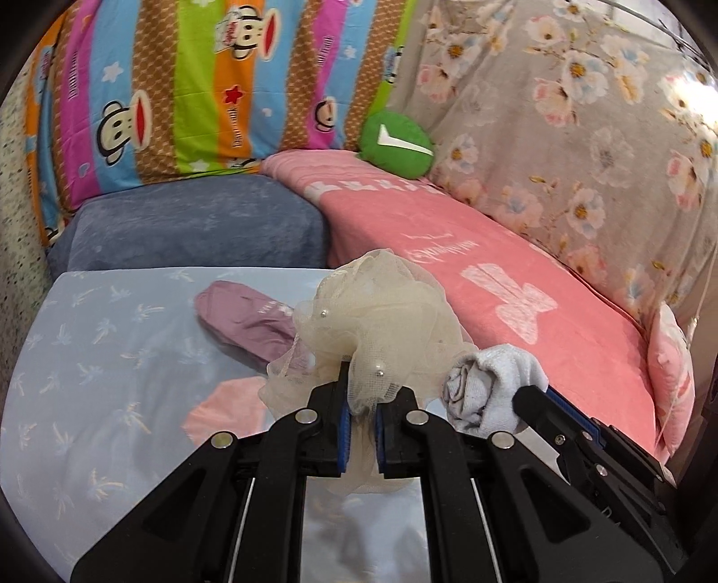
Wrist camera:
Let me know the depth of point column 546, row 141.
72.9 cm.
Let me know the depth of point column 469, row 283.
52.8 cm.
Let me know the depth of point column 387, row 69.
90.3 cm.
